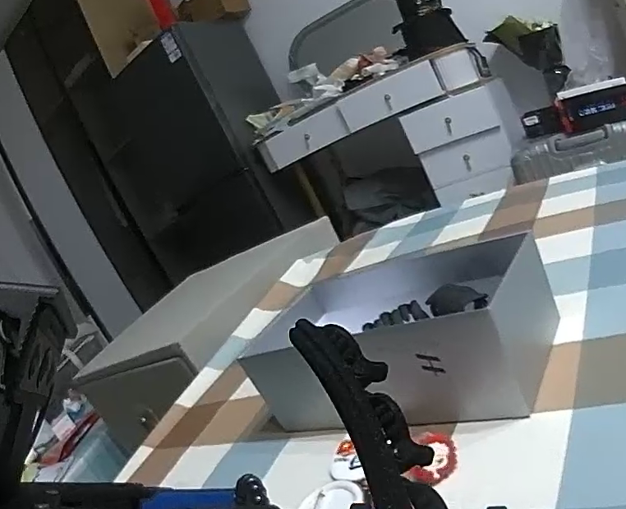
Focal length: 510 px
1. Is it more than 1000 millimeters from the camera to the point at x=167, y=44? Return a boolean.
True
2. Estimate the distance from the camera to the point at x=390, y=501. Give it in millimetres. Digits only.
109
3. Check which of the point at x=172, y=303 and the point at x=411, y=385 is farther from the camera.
point at x=172, y=303
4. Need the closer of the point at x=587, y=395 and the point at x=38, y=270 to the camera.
point at x=587, y=395
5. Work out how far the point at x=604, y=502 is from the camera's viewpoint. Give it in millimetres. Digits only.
152
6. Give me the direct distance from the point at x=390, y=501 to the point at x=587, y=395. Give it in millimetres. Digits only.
158
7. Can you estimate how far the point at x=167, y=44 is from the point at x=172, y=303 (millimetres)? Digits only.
1631
